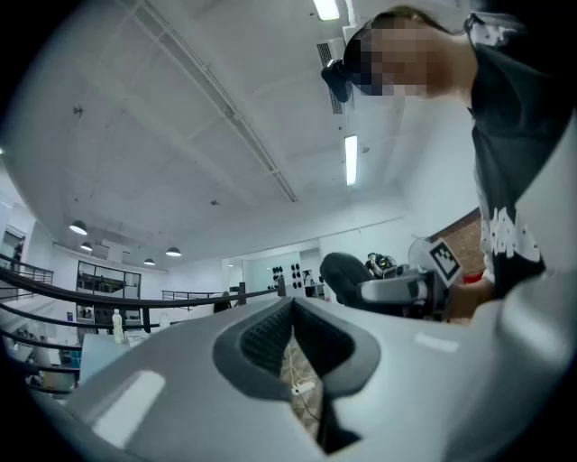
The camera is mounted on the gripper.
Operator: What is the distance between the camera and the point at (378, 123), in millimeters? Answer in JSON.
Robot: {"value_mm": 1937}
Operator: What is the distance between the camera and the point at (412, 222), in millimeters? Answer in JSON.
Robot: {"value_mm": 2949}
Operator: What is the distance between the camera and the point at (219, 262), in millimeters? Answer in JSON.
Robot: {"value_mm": 4624}
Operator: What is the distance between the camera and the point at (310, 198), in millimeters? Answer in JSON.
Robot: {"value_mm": 4024}
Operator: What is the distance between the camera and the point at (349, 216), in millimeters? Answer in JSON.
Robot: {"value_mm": 3541}
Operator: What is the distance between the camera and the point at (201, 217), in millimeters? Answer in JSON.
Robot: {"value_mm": 4439}
